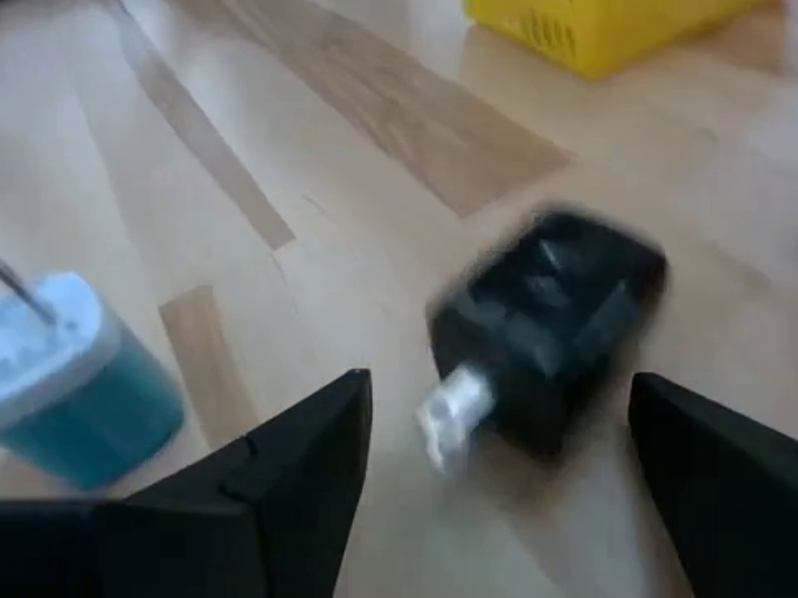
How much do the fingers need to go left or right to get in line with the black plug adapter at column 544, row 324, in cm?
0.5 cm right

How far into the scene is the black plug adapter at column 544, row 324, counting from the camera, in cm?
Approx. 9.0 cm

